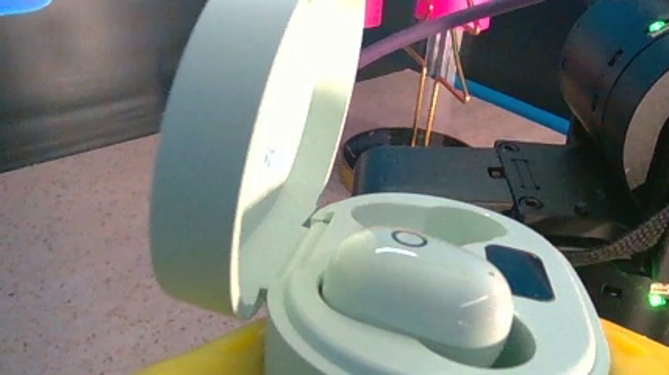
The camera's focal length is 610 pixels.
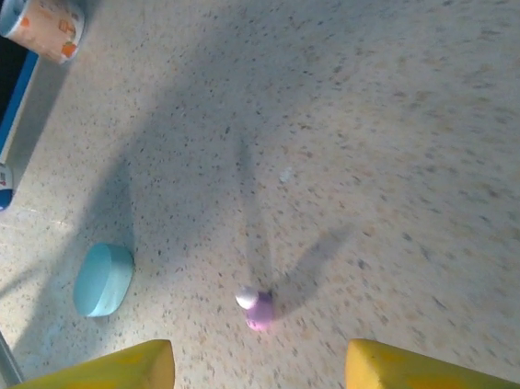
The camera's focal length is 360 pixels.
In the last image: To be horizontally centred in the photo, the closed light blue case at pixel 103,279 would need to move right.
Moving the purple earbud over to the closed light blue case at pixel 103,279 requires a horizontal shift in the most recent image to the left.
